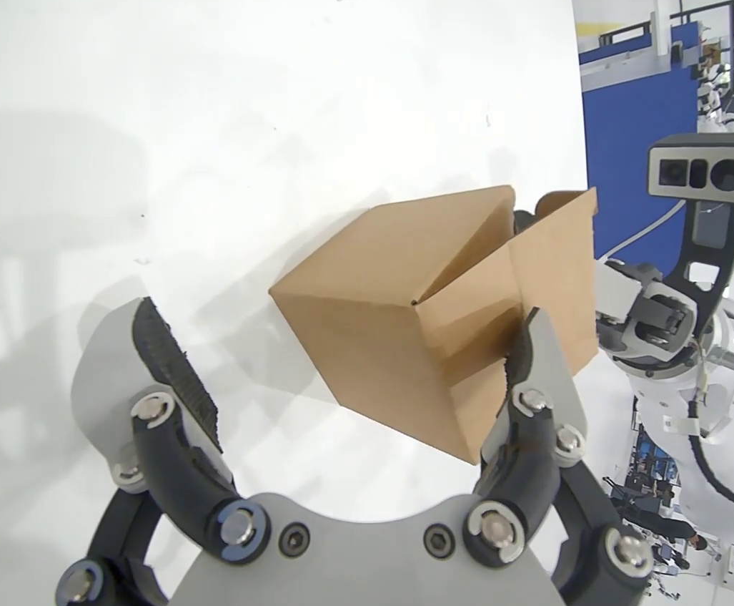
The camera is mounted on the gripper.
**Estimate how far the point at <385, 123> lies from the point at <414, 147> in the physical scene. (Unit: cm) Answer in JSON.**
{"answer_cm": 2.8}

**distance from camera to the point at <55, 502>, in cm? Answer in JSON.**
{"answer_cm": 10.1}

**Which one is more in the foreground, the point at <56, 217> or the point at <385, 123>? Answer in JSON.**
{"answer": "point at <56, 217>"}

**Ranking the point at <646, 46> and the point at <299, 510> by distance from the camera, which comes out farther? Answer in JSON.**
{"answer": "point at <646, 46>"}

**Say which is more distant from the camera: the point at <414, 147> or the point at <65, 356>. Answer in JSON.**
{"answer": "point at <414, 147>"}

